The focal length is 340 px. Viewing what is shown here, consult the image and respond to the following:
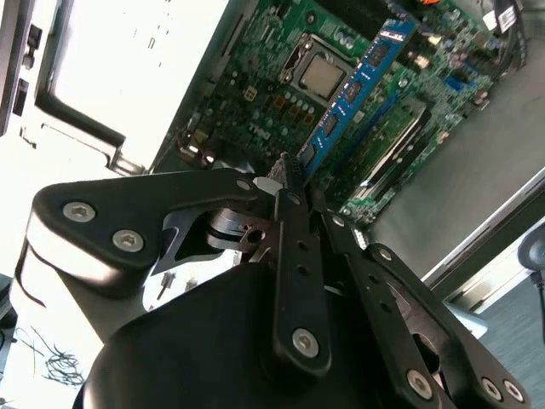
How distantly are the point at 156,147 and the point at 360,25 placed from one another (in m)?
0.225

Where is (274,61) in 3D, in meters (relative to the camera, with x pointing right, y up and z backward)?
(0.003, 0.140, -0.337)

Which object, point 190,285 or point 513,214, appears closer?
point 513,214

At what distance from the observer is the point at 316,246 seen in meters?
0.100

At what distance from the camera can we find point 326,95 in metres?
0.347

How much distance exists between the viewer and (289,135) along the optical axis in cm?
37.4

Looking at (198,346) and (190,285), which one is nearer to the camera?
(198,346)

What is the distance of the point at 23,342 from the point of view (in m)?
1.673

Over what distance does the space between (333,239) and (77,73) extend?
19.4cm

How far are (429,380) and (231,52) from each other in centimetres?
33.1

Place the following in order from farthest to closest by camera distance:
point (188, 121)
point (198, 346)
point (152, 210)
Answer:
point (188, 121)
point (152, 210)
point (198, 346)

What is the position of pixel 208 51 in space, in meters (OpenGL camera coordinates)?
(-0.042, 0.099, -0.222)

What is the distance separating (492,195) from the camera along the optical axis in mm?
279

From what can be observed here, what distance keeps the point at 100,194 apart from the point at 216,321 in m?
0.043

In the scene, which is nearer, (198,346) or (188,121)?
(198,346)

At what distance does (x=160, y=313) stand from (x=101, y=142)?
19.2cm

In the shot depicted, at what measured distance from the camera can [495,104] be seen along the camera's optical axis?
1.080 feet

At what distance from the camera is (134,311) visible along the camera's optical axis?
0.243 ft

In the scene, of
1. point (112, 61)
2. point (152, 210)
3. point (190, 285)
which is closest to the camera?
point (152, 210)

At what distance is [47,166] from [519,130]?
1.239 feet

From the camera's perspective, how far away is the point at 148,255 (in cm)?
7.4

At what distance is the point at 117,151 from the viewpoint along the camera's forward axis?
22.9 centimetres

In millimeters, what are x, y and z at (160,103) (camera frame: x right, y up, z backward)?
(-72, 64, -219)
